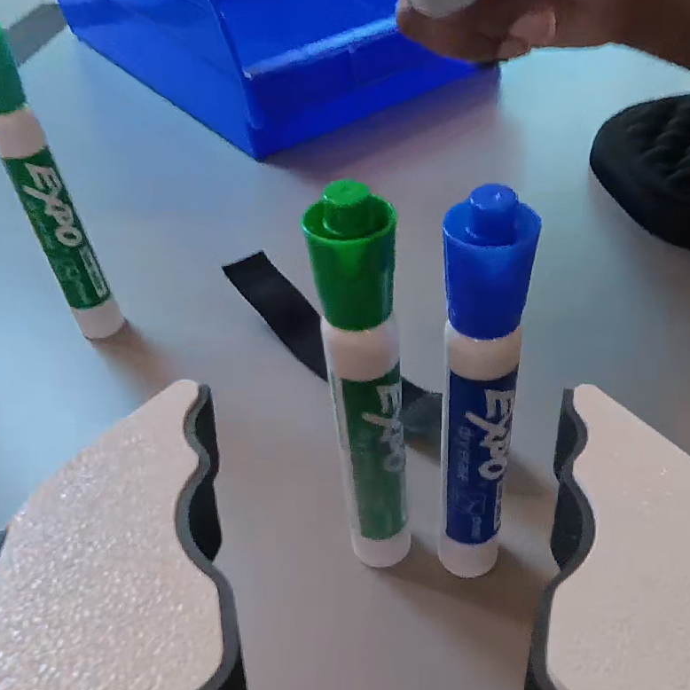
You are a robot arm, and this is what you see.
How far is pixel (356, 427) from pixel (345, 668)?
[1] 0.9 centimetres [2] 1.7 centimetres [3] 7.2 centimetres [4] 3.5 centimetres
3
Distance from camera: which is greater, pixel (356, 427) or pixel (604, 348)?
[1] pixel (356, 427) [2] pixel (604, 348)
2
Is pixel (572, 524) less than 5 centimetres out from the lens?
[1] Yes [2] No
2
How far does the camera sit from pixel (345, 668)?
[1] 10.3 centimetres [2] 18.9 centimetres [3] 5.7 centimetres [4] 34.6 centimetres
2
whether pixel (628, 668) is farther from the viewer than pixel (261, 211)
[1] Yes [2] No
2
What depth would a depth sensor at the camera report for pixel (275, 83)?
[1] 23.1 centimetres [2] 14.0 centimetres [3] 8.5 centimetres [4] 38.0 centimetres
4
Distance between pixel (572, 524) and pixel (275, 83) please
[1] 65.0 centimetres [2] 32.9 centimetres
2
